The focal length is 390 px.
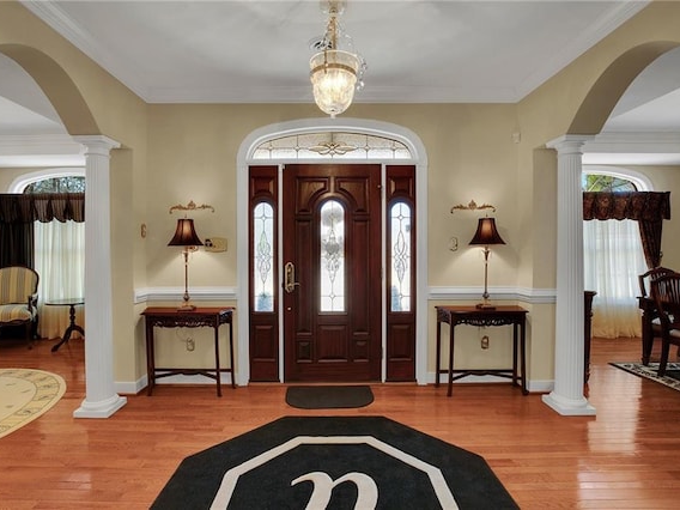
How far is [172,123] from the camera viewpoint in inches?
161

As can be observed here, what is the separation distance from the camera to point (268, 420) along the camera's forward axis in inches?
130

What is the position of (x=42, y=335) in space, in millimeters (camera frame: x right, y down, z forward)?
(-4783, 1298, 6042)

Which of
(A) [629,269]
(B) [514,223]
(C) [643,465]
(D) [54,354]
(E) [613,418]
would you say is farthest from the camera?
(A) [629,269]

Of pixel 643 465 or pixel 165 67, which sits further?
pixel 165 67

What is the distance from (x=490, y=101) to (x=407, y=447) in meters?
3.51

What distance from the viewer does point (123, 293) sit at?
3.76 m

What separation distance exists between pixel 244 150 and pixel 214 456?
2919 mm

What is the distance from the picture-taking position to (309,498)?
7.49 feet

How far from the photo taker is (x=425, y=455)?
2775mm

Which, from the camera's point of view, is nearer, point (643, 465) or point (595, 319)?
point (643, 465)

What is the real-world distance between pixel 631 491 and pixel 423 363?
201 cm

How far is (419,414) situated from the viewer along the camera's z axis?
137 inches

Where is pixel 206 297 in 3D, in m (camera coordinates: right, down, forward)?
(-1.44, 0.46, 4.10)

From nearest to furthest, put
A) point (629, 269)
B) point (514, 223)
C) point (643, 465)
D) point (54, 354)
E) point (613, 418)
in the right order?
point (643, 465), point (613, 418), point (514, 223), point (54, 354), point (629, 269)

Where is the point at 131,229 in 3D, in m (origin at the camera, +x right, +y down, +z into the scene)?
(-2.08, -0.26, 3.77)

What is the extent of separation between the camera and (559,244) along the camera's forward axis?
3.63 meters

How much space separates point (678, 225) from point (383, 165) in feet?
17.5

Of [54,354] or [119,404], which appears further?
[54,354]

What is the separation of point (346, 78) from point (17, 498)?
3.25m

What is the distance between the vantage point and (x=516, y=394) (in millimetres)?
3969

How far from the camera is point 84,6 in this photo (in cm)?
261

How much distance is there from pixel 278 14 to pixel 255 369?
334 cm
